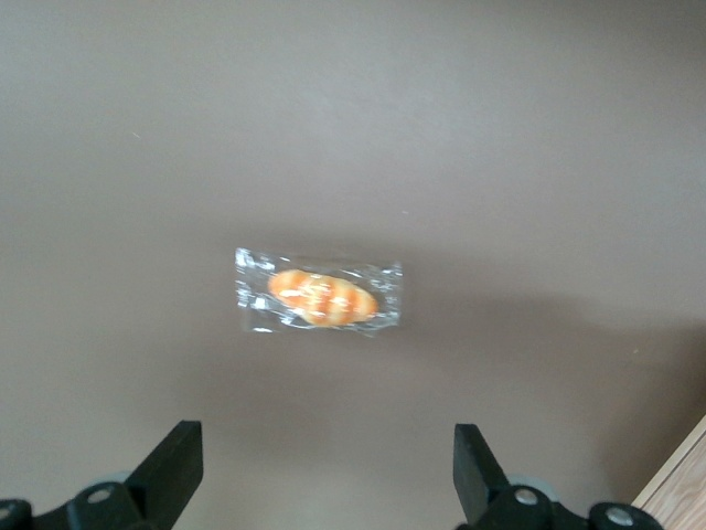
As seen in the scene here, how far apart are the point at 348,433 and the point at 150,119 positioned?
0.472 meters

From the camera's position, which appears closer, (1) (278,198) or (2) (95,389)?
(1) (278,198)

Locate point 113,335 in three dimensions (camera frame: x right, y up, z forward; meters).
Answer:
(-0.321, -0.084, 0.561)

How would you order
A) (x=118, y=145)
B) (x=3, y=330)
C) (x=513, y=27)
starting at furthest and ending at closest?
(x=3, y=330) > (x=118, y=145) > (x=513, y=27)

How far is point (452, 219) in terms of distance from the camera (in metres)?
0.523

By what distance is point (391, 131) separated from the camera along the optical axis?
501mm

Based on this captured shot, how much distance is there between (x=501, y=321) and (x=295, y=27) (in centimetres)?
43.1

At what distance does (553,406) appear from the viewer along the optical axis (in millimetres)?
579

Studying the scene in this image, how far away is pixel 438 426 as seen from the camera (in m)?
0.588

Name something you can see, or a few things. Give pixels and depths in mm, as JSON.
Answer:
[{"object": "cabinet", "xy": [678, 487], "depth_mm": 558}, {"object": "roll", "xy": [320, 296], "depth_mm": 510}]

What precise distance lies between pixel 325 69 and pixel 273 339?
336mm

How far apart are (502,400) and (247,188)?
1.422 feet

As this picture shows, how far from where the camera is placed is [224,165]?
51.1 cm

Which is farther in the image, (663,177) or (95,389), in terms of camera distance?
(95,389)

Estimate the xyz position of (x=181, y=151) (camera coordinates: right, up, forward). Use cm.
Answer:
(-20.8, 14.2, 50.8)

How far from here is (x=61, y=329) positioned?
0.560 meters

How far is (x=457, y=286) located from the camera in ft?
1.778

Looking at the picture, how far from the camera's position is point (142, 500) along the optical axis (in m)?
0.112
